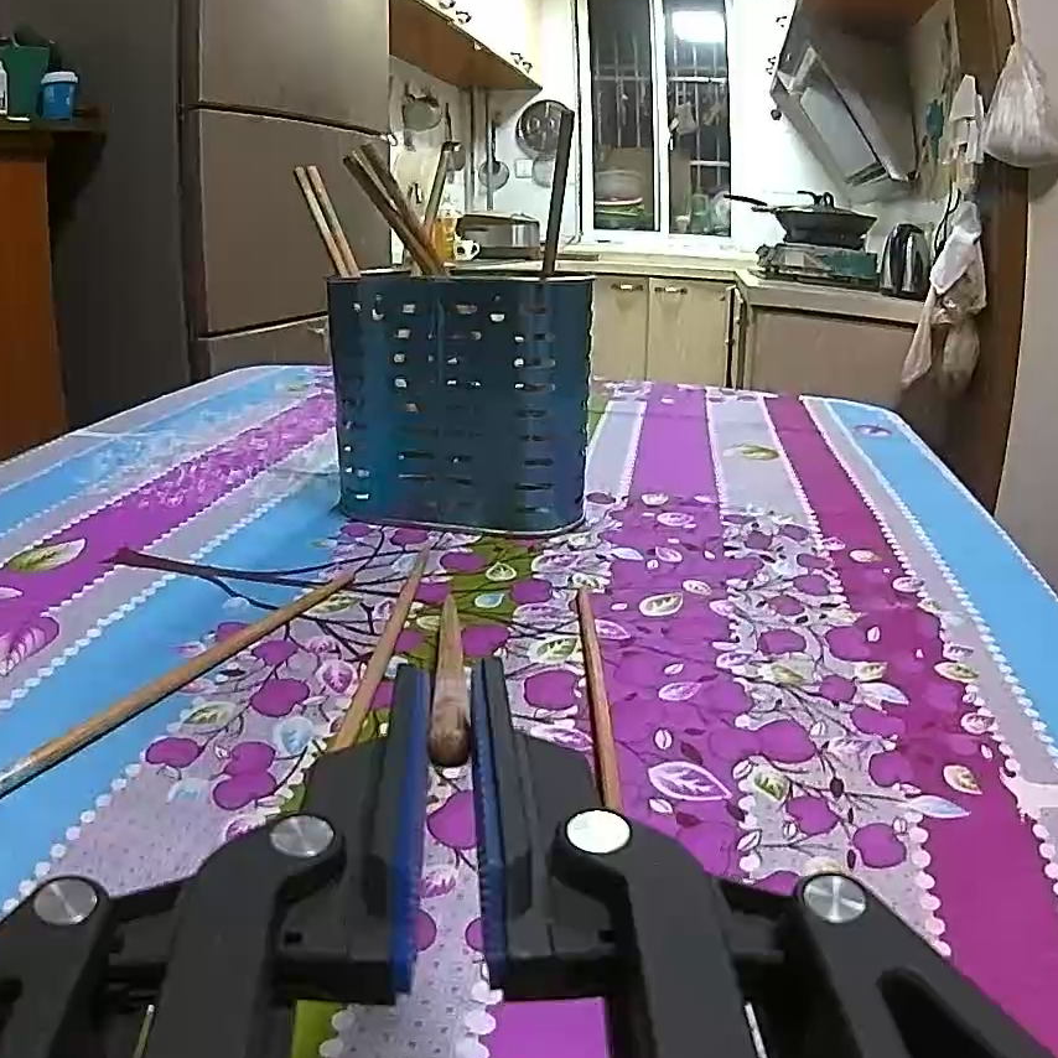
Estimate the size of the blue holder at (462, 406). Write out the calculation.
Physical size: about 13.8 cm
Opposite edges: (453, 526), (460, 275)
Apparent size = sqrt((460 - 453)^2 + (526 - 275)^2) = 251 px
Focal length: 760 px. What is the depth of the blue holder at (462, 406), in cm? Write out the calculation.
Depth = focal length * physical size / apparent size = 760 * 13.8 / 251 = 41.8 cm
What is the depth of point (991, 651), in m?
0.278
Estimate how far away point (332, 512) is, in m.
0.458
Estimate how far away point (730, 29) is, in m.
2.996
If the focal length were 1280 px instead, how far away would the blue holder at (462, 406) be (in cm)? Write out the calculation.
Depth = focal length * physical size / apparent size = 1280 * 13.8 / 251 = 70.4 cm
